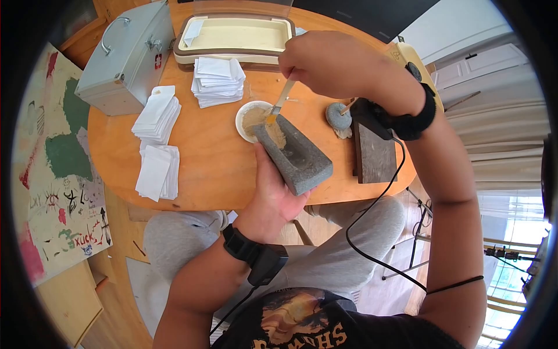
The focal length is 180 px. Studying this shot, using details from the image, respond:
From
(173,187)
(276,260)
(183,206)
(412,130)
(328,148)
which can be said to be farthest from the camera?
(328,148)

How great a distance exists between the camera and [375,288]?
1.369 metres

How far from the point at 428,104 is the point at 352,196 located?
34.6 centimetres

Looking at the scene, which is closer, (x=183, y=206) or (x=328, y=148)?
(x=183, y=206)

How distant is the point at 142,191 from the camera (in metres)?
0.259

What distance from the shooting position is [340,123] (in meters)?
0.412

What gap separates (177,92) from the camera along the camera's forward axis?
12.77 inches

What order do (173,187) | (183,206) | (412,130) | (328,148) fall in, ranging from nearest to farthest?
1. (412,130)
2. (173,187)
3. (183,206)
4. (328,148)

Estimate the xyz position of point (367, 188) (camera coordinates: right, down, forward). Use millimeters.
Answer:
(235, 27, 465)

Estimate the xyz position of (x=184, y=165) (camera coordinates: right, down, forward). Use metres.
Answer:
(-0.203, -0.029, 0.324)

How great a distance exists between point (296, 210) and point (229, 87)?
0.268m

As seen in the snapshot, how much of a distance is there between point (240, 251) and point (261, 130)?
20.3cm

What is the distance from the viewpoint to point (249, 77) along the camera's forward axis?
37.3 centimetres

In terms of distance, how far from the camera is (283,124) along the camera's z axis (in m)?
0.297

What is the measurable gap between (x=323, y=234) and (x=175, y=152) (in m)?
1.131

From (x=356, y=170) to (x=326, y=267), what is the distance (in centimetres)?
28.0

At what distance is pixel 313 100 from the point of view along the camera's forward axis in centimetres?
41.3

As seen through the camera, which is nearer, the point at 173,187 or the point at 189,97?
the point at 173,187

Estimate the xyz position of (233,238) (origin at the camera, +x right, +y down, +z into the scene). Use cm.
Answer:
(-7.1, 8.3, 23.5)

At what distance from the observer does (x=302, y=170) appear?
225 mm

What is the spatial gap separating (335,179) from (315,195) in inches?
2.62

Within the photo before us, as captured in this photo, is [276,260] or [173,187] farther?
[173,187]

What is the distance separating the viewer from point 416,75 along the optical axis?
0.315 m
